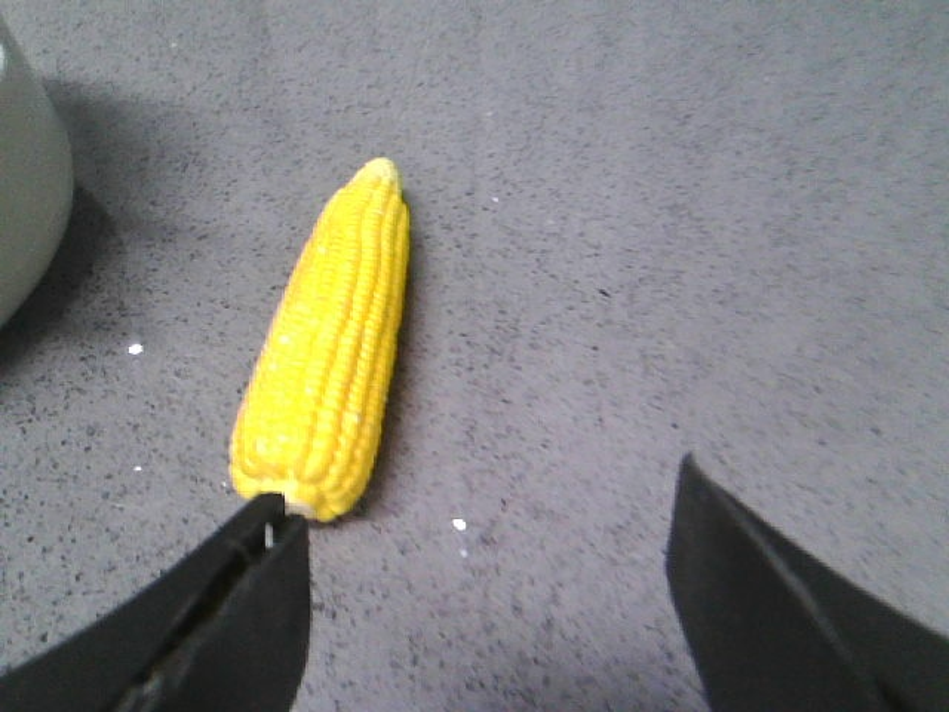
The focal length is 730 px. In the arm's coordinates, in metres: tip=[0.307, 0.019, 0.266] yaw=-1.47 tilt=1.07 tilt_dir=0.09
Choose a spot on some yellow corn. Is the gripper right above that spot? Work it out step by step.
Yellow corn: at (304, 441)
Going straight down, the gripper lands: below the image
Offset right in the image ≈ -0.059 m
Offset up in the image ≈ 0.082 m
Image right, in the arm's axes = (cos(yaw), sin(yaw)) = (cos(-1.47), sin(-1.47)) = (0.101, -0.995)
Image up, in the arm's axes = (-sin(yaw), cos(yaw)) = (0.995, 0.101)
Move = offset right · image right + offset up · image up = -0.059 · (0.101, -0.995) + 0.082 · (0.995, 0.101) = (0.076, 0.067) m
Goal = tip + move = (0.307, 0.019) + (0.076, 0.067) = (0.383, 0.086) m
Distance to move = √(0.076² + 0.067²) = 0.101 m
Lined up (within 0.02 m)? 0.101 ≥ 0.02, so no
